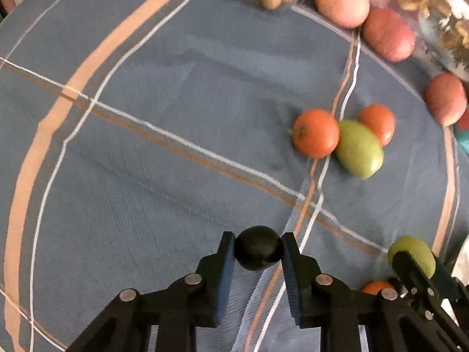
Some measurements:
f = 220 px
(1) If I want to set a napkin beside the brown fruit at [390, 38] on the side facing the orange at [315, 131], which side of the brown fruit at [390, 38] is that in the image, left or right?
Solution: left
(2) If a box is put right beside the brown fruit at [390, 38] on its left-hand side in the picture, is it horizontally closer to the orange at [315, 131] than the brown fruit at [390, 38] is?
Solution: yes
